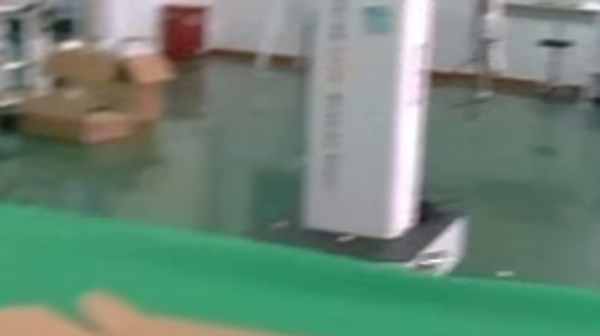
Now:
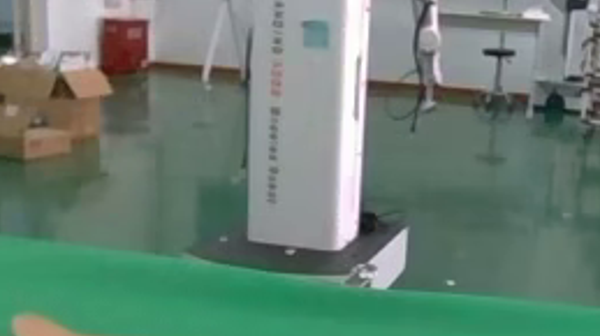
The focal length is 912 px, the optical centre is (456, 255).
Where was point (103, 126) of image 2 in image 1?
[163, 111]
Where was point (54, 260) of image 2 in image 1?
[121, 240]
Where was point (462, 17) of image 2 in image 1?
[518, 7]
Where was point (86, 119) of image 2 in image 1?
[147, 104]
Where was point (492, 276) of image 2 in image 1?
[546, 269]
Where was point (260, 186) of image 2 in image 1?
[318, 172]
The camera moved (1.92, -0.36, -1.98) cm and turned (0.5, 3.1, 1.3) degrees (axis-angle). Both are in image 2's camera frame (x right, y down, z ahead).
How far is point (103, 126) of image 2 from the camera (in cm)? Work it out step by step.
Match in image 1: (163, 111)
Lens distortion: small
With the camera's turn undone = (163, 111) rotated by (-0.5, -3.1, -1.3) degrees = (105, 124)
Disparity in x = 105 − 103 = 2 px, too small to triangulate
Depth ≈ 554.8 cm
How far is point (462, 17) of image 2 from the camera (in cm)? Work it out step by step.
Match in image 1: (518, 7)
Lens distortion: small
With the camera's turn undone = (518, 7) rotated by (-0.5, -3.1, -1.3) degrees = (463, 15)
Disparity in y = 15 − 17 = -2 px, too small to triangulate
Depth ≈ 654.2 cm
